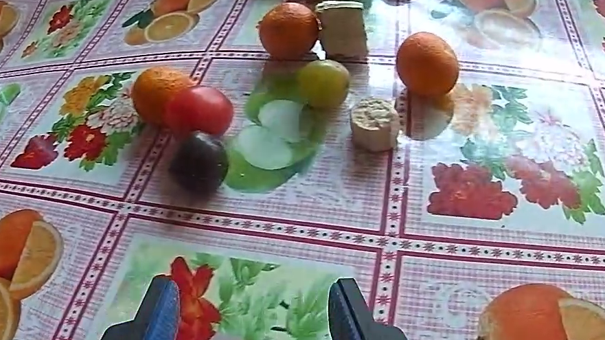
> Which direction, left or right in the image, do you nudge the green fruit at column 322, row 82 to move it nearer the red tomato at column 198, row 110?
left
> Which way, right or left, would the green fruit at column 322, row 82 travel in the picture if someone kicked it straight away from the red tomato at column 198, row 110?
right
